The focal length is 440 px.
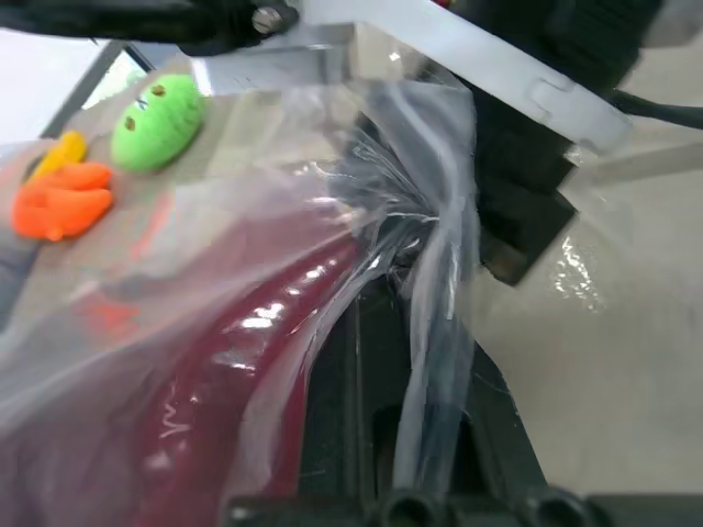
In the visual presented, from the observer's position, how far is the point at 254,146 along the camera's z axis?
13.22 inches

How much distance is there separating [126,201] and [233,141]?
0.424ft

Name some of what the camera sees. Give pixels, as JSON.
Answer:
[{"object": "cap", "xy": [219, 374]}]

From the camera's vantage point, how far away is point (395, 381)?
63 mm

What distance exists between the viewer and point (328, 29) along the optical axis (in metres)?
0.096

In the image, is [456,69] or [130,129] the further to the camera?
[130,129]

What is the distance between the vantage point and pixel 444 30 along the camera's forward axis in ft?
0.287

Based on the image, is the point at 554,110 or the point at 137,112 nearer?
the point at 554,110

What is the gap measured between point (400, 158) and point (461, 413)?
58mm

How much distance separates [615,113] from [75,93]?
93.3 centimetres

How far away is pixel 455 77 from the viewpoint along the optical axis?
0.292 feet

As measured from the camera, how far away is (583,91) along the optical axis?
8.0 cm

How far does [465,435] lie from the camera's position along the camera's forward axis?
2.38 inches

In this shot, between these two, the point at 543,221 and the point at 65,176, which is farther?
the point at 65,176

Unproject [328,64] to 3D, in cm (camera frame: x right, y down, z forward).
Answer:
(-0.5, -4.7, 10.2)

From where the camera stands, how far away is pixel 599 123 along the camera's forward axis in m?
0.083

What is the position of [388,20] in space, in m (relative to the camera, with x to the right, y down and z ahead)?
(0.008, -0.050, 0.087)

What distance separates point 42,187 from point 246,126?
0.708 feet
